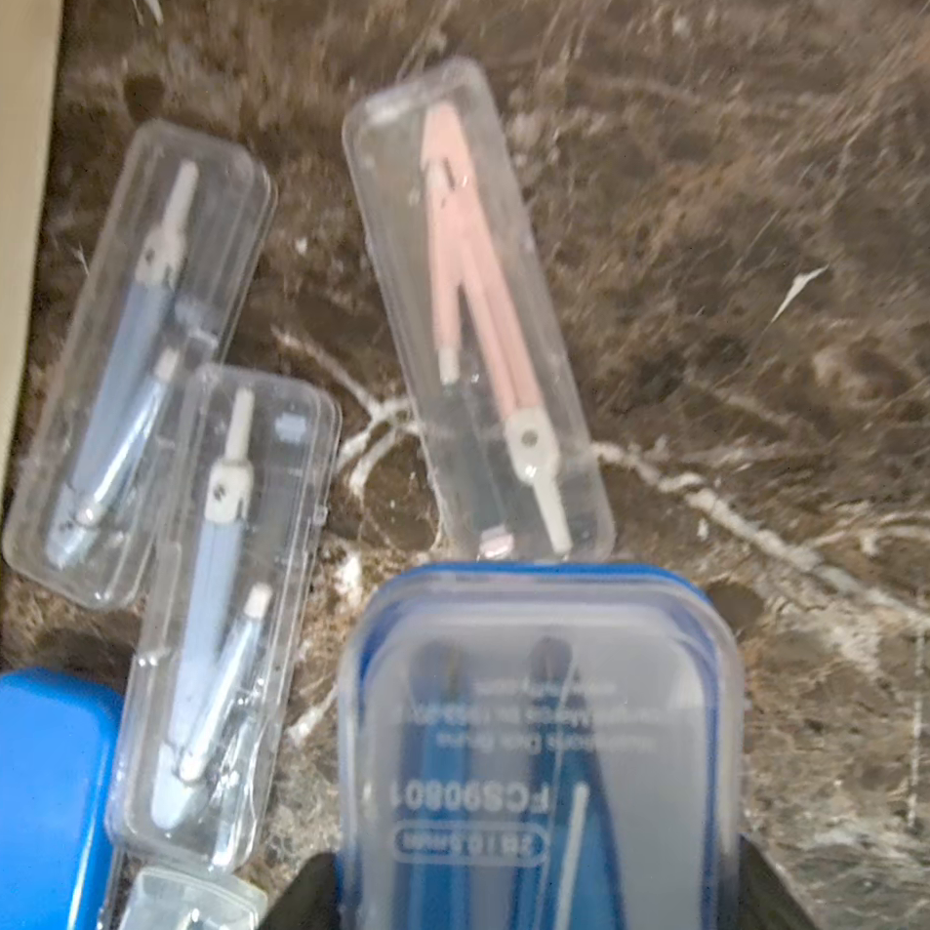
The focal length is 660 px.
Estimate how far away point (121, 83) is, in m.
0.223
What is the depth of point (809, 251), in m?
0.180
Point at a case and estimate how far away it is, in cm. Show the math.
Position in the image: (517, 485)
Opposite edges: (396, 345), (551, 303)
Span in pixels = √((551 - 396)² + (345 - 303)²) = 161 px
True span ≈ 4.6 cm
Depth = focal length · true span / span in pixels = 660 · 4.6 / 161 = 18.9 cm
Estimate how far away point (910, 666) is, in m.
0.172
